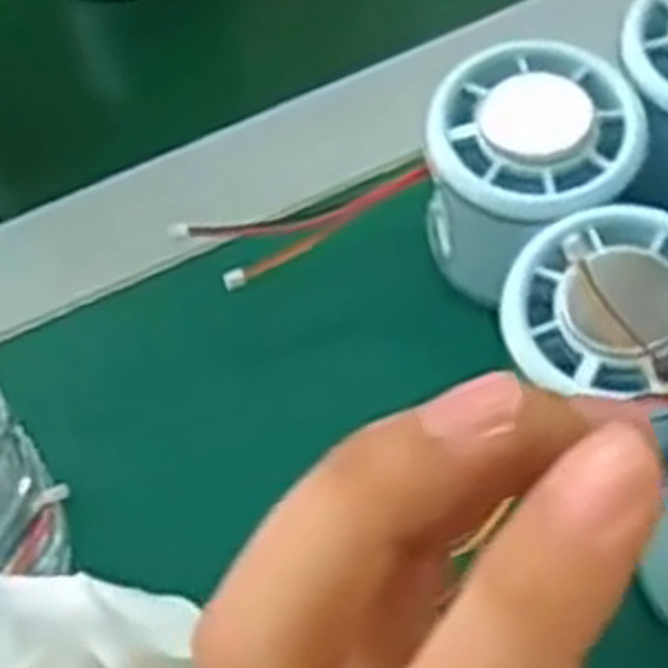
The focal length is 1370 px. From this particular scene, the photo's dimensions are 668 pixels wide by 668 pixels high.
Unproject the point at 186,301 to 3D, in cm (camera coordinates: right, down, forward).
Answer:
(-4.1, -0.9, 38.4)

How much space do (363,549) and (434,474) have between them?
12mm

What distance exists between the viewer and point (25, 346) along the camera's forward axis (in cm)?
36.0

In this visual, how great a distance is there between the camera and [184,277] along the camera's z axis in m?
0.38

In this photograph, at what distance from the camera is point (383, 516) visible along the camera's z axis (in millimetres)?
165

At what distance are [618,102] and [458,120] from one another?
0.139 ft

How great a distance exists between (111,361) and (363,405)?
0.08 meters

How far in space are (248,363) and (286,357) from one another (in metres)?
0.01

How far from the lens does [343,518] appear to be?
16.6 cm

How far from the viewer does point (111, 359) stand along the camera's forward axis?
376 mm

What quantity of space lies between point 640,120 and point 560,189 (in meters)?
0.03

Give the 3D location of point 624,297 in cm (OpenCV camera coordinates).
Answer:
(7.0, -0.9, 33.3)

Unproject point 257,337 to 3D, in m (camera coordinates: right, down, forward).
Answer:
(-0.022, 0.001, 0.397)

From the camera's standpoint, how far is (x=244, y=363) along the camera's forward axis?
0.40m

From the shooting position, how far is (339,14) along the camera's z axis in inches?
47.85

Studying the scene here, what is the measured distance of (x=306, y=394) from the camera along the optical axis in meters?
0.41

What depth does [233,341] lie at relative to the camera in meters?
0.39

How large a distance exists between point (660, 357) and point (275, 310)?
0.390 feet
